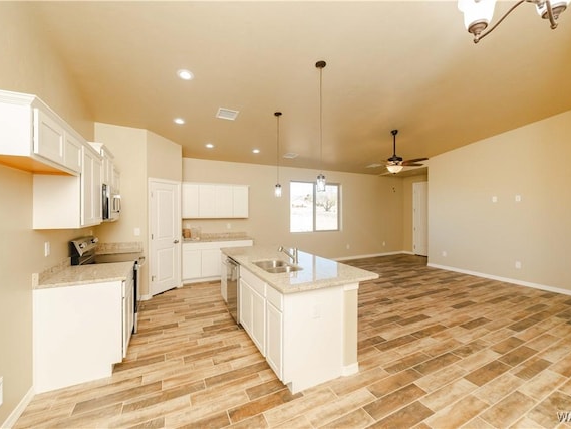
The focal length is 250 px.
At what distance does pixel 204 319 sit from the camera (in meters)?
3.49

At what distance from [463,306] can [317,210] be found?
171 inches

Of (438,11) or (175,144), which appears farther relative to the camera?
(175,144)

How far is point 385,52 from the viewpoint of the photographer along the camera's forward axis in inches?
103

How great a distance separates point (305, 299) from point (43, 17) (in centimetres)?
329

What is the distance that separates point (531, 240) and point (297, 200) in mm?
5189

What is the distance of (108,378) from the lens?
2282mm

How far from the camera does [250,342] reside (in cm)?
288

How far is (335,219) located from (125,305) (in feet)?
20.1

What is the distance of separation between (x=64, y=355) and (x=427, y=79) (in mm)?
4892

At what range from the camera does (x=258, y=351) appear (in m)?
2.70

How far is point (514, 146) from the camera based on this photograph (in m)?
4.91

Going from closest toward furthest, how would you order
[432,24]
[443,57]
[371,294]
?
[432,24]
[443,57]
[371,294]

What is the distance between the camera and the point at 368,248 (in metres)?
8.05

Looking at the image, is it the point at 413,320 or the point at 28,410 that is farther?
the point at 413,320

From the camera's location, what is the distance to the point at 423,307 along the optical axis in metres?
3.79

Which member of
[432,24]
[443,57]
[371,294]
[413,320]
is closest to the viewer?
[432,24]

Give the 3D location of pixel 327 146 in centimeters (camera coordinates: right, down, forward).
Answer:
(93, -148, 533)

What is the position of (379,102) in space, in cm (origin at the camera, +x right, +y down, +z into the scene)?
(142, -166, 364)

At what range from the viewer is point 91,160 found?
258cm

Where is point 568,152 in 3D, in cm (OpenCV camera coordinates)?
(502, -110, 420)

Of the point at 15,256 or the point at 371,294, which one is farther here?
the point at 371,294

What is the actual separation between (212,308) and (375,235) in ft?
19.8
